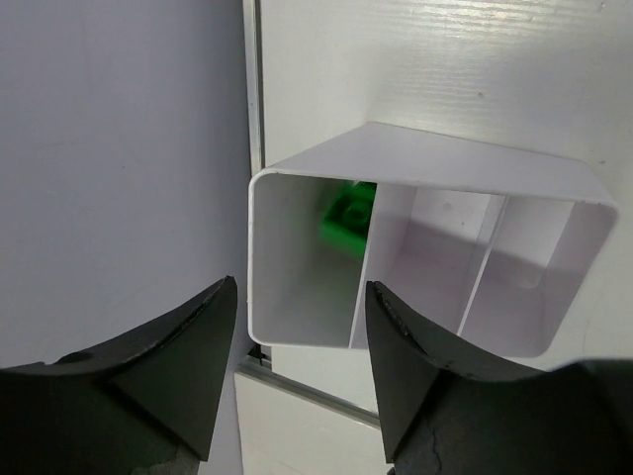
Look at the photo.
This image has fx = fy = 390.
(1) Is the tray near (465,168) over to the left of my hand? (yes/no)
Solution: No.
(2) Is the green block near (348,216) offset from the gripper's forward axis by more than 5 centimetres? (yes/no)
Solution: Yes.
